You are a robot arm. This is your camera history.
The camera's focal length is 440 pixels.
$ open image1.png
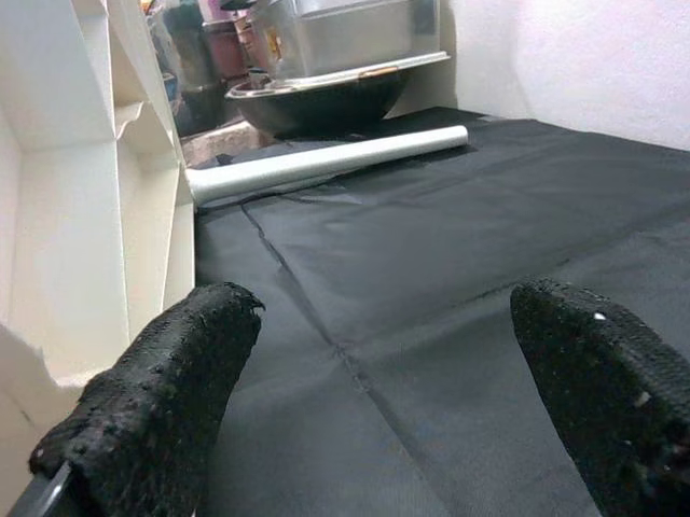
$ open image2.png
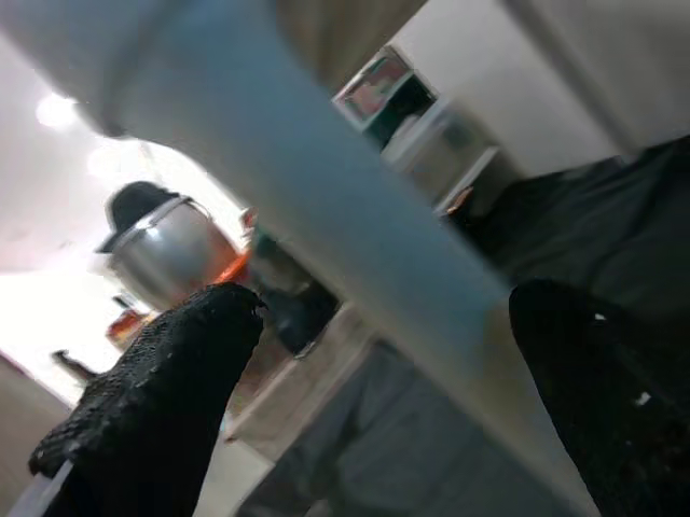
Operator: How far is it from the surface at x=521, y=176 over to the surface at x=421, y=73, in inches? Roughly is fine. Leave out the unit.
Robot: 12
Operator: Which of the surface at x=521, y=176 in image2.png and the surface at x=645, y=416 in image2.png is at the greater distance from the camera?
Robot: surface at x=521, y=176 in image2.png
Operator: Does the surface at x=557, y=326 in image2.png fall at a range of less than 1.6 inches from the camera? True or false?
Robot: False.
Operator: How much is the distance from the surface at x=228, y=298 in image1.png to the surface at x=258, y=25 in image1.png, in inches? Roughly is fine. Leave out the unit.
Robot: 36
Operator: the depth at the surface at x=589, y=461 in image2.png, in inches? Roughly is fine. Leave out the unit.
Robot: 3
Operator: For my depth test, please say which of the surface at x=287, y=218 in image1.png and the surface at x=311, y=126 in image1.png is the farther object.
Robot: surface at x=311, y=126 in image1.png
